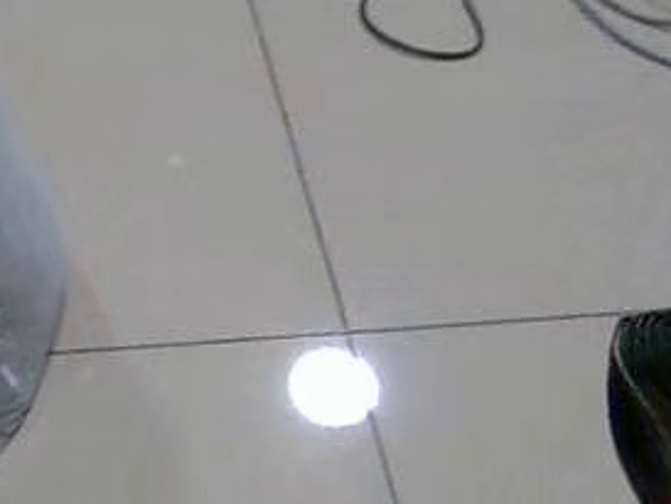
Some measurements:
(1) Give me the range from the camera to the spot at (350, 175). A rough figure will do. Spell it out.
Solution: ninety-six centimetres
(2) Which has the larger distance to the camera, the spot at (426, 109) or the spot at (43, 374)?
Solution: the spot at (426, 109)
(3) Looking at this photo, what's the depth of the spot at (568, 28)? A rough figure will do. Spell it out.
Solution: one hundred eighteen centimetres
